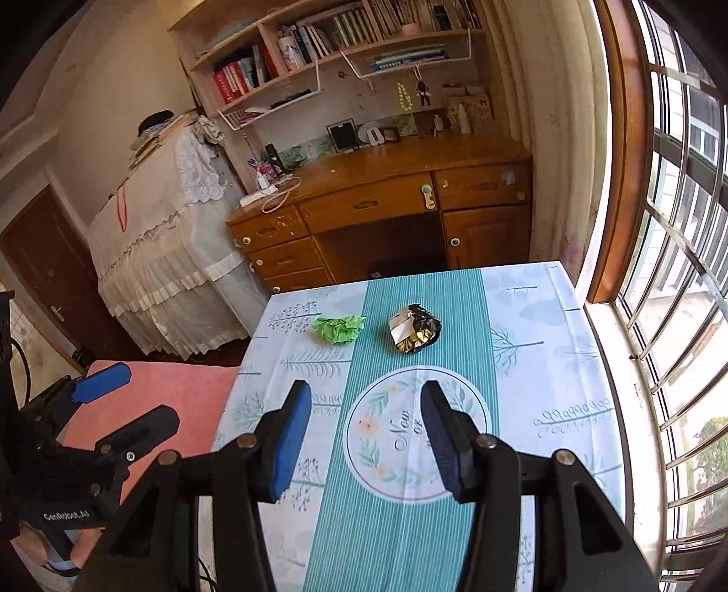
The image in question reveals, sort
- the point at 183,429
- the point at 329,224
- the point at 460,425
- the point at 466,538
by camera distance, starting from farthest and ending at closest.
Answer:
the point at 329,224 > the point at 183,429 > the point at 466,538 > the point at 460,425

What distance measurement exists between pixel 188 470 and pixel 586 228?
30.84 inches

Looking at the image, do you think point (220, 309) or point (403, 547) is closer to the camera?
point (403, 547)

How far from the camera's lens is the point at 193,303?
130.1cm

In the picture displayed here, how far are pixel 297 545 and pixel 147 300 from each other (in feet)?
5.290

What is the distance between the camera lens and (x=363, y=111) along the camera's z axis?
1.133 meters

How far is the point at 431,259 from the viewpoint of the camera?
4.850ft

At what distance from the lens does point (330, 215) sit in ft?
3.256

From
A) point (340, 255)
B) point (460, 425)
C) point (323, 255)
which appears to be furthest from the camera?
point (340, 255)

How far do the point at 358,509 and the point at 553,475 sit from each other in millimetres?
321

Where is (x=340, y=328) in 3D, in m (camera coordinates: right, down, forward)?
(-0.038, 0.052, 0.453)

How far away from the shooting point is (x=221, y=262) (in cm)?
115.9

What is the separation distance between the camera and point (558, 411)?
0.285 meters

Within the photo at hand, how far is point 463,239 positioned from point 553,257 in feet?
1.157

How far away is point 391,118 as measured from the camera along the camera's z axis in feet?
3.723

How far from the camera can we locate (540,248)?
0.778 meters

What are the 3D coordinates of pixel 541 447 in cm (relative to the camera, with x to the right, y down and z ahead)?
(22.6, 18.8, 26.3)

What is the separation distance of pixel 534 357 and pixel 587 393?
10.3cm

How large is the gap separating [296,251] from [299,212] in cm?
19.7

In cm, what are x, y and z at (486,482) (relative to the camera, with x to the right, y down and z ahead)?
(3.3, 5.0, 5.8)

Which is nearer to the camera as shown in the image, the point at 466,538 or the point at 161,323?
the point at 466,538

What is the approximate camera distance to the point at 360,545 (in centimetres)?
24.4

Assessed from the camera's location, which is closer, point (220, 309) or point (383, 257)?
point (220, 309)
